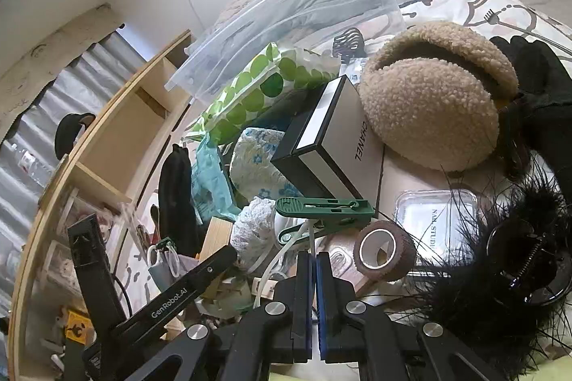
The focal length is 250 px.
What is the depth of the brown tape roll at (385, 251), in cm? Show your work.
True span: about 4.2 cm
Opposite edges: (380, 280), (389, 220)
Span in pixels = sqrt((389 - 380)^2 + (280 - 220)^2) = 61 px
Depth = focal length * true span / span in pixels = 250 * 4.2 / 61 = 17.2 cm
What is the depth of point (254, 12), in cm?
22.0
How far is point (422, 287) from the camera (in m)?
0.16
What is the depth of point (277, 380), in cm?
17.0
